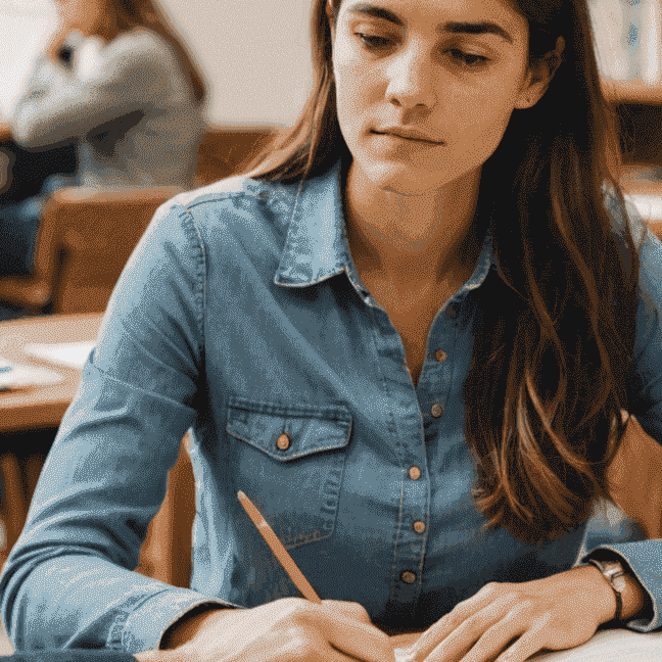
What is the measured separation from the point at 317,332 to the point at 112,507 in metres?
0.25

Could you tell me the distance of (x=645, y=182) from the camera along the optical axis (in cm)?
488

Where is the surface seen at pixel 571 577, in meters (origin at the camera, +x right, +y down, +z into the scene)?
(0.18, 0.19, 1.48)

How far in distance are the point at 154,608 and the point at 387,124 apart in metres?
0.52

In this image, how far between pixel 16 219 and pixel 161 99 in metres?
0.54

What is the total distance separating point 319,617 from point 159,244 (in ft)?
1.74

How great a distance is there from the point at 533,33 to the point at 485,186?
154 mm

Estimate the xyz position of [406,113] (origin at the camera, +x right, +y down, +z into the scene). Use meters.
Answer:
(0.07, -0.19, 1.66)

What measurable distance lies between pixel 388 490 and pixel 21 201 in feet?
13.3

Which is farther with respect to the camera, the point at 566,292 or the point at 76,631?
the point at 566,292

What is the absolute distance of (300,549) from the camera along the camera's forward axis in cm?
164

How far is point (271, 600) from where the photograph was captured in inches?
66.0

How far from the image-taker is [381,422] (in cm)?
164

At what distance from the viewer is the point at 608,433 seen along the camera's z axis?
5.62ft

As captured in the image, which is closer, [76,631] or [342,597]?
[76,631]

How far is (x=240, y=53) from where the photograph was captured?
6.01 meters

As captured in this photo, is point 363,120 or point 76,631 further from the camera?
point 363,120

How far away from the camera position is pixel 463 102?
1679 mm

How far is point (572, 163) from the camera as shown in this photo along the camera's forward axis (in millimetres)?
1799

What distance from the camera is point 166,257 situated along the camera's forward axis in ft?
5.41

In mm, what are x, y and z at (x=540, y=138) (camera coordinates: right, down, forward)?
(200, -185, 1809)
